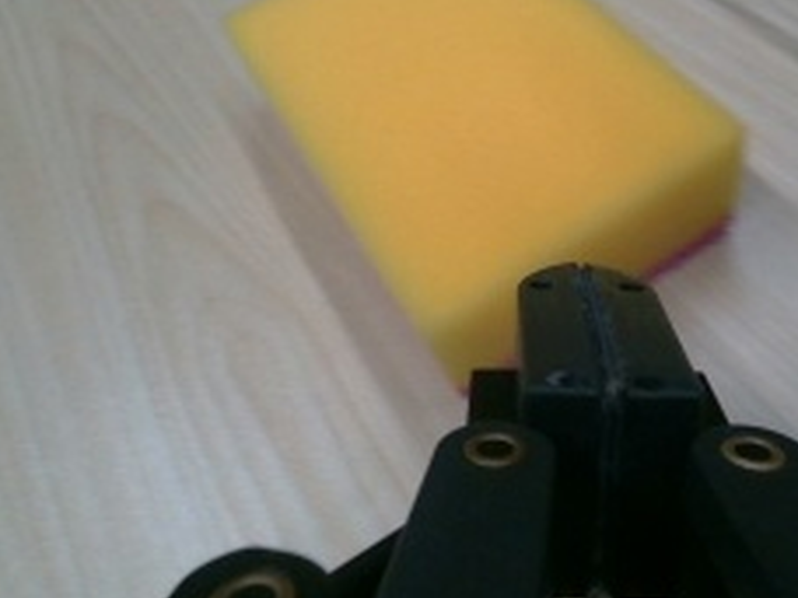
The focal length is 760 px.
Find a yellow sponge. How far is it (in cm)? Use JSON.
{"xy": [516, 148], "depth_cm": 14.3}
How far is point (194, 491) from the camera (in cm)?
15.5
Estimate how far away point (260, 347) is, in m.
0.169
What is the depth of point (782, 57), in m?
0.183
